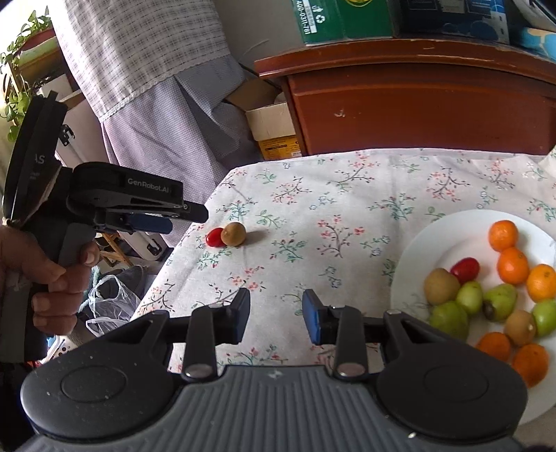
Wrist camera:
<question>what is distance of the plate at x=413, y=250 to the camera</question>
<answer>20.3 centimetres</answer>
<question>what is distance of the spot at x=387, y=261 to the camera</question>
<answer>21.8 centimetres</answer>
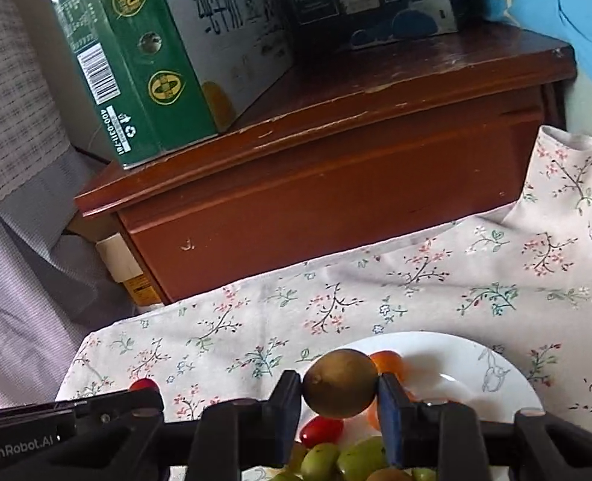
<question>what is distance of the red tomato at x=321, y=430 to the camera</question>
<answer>27.2 centimetres</answer>
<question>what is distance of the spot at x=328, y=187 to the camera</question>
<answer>41.1 centimetres</answer>
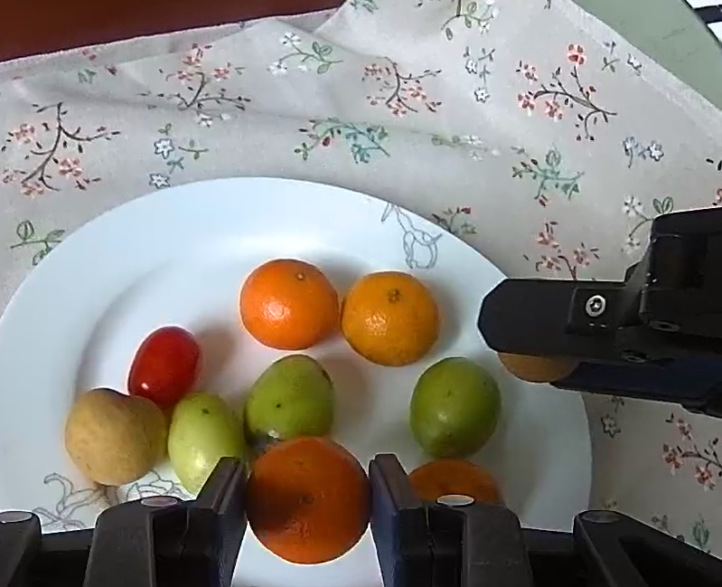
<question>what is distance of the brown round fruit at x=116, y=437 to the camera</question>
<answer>17.3 centimetres</answer>
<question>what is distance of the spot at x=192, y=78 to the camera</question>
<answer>34.4 centimetres</answer>
